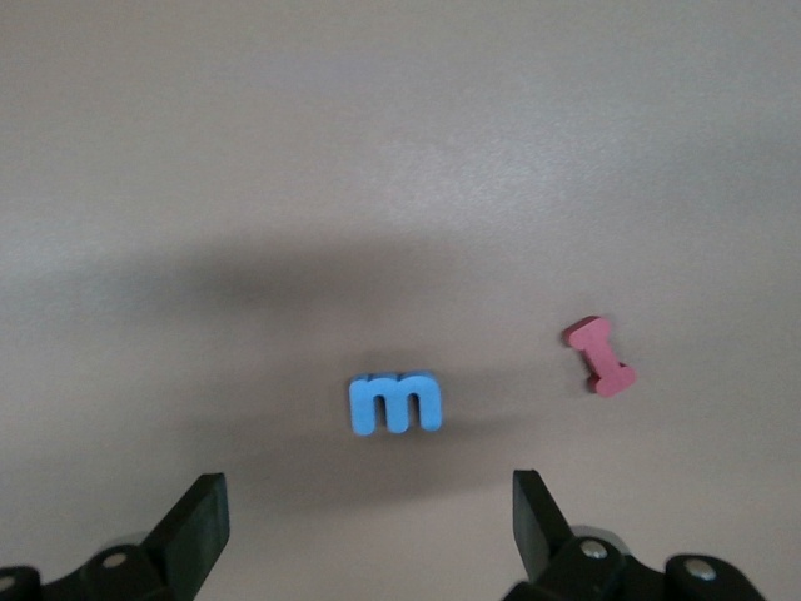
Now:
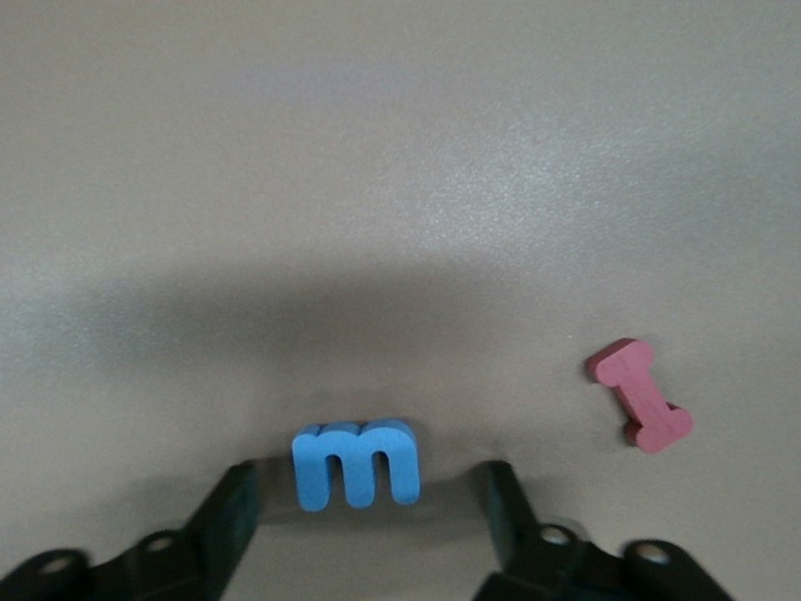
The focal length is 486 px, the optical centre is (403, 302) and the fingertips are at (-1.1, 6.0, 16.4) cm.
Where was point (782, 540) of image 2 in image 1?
[694, 460]
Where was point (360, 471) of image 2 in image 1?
[398, 407]
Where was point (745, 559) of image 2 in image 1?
[668, 473]
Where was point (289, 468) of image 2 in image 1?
[331, 403]
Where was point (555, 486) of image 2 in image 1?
[537, 420]
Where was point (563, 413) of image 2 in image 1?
[545, 369]
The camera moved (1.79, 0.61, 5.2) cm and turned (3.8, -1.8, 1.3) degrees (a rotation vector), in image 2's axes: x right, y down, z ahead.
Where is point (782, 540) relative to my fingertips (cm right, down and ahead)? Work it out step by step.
In image 1: (694, 460)
Lens distortion: small
Without the rotation = (694, 460) rotated by (-3.8, 1.8, -1.3) degrees = (727, 493)
Shift in x = 727 − 782 = -55 px
Pixels from centre = 727 − 403 = 324 px
Depth = (focal length × move right − pixels from centre × move ahead) ÷ shift = (486 × 1.79 − 324 × 5.2) ÷ (-55) = (869.94 − 1684.8) ÷ (-55) = -814.86 ÷ (-55) = 14.8 cm
Right of the camera ≈ 11.7 cm
Down from the camera ≈ 7.3 cm
Offset = (right, down, depth) − fingertips = (11.7, 7.3, 14.8) − (-1.1, 6.0, 16.4) = (12.8, 1.3, -1.6) cm
Between the fingers? no
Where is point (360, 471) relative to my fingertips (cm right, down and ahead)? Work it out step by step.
In image 1: (398, 407)
Lens distortion: small
Without the rotation = (398, 407) rotated by (-3.8, 1.8, -1.3) degrees = (416, 441)
Shift in x = 416 − 360 = 56 px
Pixels from centre = 416 − 403 = 13 px
Depth = (focal length × move right − pixels from centre × move ahead) ÷ shift = (486 × 1.79 − 13 × 5.2) ÷ 56 = (869.94 − 67.6) ÷ 56 = 802.34 ÷ 56 = 14.3 cm
Right of the camera = (x − centre x) × depth ÷ focal length = (360 − 403) × 14.3 ÷ 486 = -1.3 cm
Down from the camera = (y − centre y) × depth ÷ focal length = (471 − 302) × 14.3 ÷ 486 = 5.0 cm
Offset = (right, down, depth) − fingertips = (-1.3, 5.0, 14.3) − (-1.1, 6.0, 16.4) = (-0.2, -1.0, -2.1) cm
Between the fingers? maybe
